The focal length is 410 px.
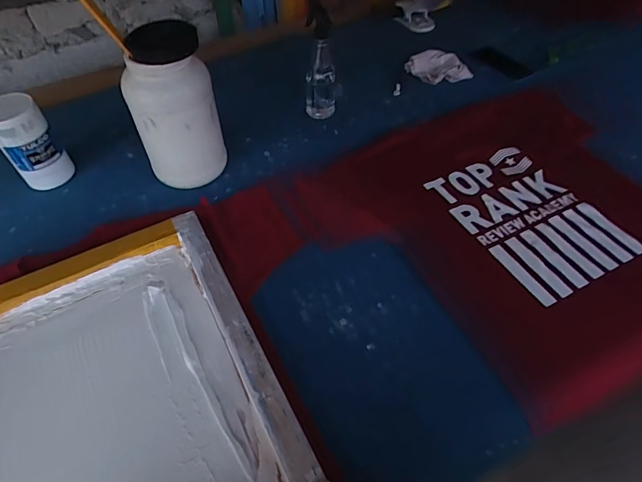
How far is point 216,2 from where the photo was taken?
1.305m

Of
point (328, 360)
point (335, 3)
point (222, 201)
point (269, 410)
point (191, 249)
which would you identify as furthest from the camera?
point (335, 3)

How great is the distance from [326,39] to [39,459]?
86.8cm

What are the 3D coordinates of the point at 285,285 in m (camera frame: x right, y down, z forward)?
(-0.060, 0.073, 0.687)

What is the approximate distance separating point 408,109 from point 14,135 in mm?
832

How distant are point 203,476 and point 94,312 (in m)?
0.317

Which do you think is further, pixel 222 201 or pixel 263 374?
pixel 222 201

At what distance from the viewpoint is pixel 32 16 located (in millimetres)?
1111

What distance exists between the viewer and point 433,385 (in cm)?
59.5

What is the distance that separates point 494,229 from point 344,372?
39.4 cm

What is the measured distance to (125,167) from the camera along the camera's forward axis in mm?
875

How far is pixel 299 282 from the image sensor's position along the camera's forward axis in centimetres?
68.6

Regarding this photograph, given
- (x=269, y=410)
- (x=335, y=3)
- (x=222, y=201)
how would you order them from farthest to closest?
(x=335, y=3) > (x=222, y=201) > (x=269, y=410)

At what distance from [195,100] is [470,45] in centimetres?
96.5

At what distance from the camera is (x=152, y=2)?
122.6 cm

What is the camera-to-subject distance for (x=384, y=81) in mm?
1068

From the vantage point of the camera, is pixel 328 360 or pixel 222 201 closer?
pixel 328 360

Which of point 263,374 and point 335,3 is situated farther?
point 335,3

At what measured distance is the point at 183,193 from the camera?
82.4 cm

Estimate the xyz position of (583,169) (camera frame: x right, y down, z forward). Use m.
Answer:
(0.550, -0.151, 0.884)

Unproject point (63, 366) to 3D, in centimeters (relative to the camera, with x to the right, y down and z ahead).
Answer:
(-38.6, 18.8, 61.0)

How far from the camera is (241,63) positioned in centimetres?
103.8

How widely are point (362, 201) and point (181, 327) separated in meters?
0.395
